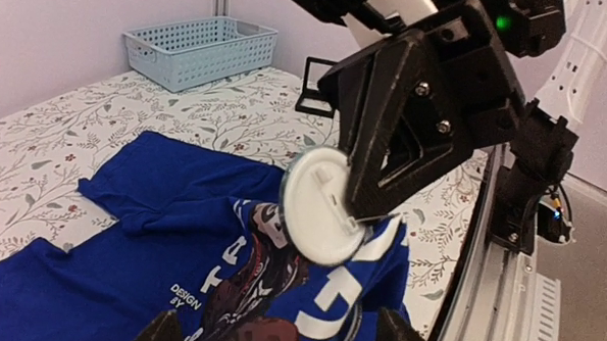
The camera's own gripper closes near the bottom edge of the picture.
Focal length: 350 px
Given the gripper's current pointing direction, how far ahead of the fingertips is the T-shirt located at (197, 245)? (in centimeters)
19.3 cm
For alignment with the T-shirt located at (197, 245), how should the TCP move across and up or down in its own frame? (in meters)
0.079 m left, 0.137 m down
